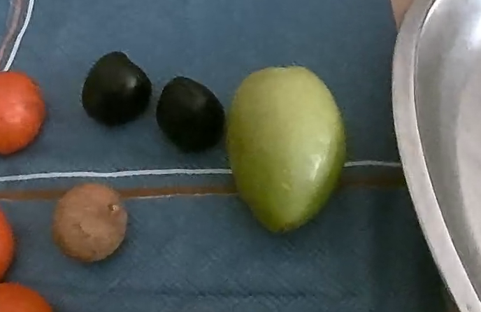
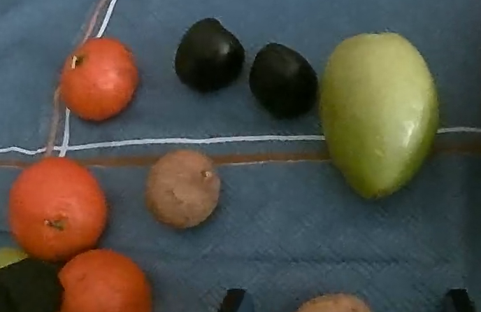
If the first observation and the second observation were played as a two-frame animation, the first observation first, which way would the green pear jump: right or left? right
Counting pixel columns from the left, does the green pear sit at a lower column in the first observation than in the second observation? yes
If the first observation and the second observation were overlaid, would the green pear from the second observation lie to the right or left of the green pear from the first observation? right
